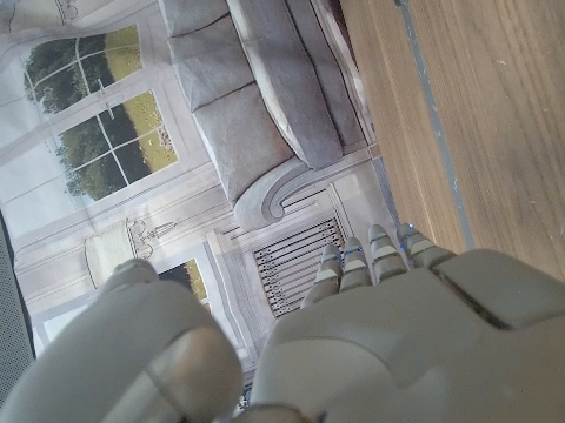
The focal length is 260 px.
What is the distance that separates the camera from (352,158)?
52.0 centimetres

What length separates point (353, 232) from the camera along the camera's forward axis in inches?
20.13

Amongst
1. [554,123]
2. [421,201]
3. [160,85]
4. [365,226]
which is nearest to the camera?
[554,123]

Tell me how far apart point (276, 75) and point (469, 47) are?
42.5 cm

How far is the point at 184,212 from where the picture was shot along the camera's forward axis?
22.96 inches

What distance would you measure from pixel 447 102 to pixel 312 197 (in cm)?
33.2

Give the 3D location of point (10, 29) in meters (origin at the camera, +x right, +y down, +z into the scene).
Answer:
(-0.600, -0.371, 0.690)

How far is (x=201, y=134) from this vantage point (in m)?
0.573

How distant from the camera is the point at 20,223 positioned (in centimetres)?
64.7

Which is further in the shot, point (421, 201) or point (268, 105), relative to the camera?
point (268, 105)

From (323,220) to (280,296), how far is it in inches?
6.50

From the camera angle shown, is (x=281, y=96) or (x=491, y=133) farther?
(x=281, y=96)

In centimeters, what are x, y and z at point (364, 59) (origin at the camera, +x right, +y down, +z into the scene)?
(14.9, -25.1, 46.5)

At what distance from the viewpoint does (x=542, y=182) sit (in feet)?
0.443

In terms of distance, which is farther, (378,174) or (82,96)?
(82,96)

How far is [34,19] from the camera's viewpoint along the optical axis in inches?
27.82

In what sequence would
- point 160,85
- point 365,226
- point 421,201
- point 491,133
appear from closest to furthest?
1. point 491,133
2. point 421,201
3. point 365,226
4. point 160,85

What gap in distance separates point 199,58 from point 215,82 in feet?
0.217

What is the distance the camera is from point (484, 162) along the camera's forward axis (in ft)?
0.607

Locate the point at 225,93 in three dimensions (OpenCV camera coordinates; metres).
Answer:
(-0.111, -0.220, 0.563)

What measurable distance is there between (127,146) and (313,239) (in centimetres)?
43.2

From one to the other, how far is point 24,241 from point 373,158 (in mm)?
770

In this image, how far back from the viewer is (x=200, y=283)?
1.845ft
